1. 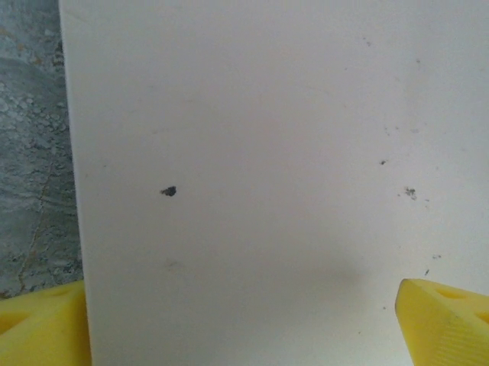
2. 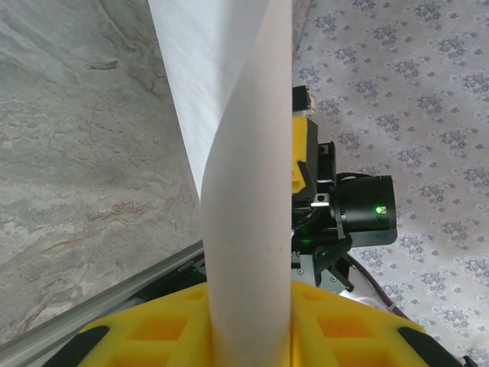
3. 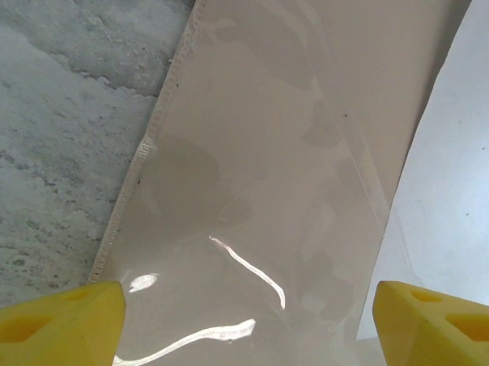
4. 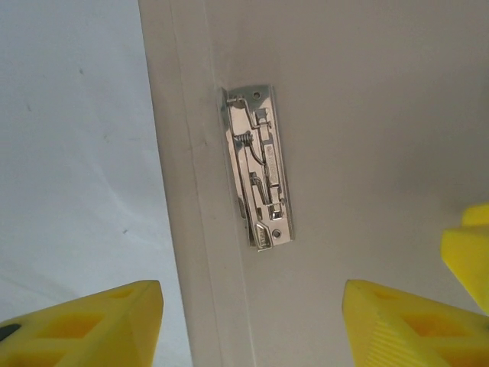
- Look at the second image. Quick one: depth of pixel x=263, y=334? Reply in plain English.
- That's 2.5 inches.
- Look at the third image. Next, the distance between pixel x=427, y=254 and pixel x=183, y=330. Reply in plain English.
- About 5.6 inches apart.
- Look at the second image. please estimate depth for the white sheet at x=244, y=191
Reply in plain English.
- I'd estimate 2.4 inches.
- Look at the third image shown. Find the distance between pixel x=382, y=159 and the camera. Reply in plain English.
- I'd estimate 5.8 inches.
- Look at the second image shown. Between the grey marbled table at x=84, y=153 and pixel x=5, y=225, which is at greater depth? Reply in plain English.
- The grey marbled table at x=84, y=153 lies farther out.
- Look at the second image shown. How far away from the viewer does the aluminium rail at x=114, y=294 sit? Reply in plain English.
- I'd say 11.8 inches.
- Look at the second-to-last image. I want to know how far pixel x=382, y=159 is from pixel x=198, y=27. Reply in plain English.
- Roughly 3.9 inches in a straight line.
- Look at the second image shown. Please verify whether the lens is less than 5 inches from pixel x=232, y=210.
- Yes
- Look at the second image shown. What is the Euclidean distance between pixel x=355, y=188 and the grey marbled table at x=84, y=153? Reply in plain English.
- My estimate is 9.6 inches.
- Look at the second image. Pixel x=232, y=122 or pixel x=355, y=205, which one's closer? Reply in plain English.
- Looks like pixel x=232, y=122.
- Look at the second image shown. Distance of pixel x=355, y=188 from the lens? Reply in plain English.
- It's roughly 11.9 inches from the lens.
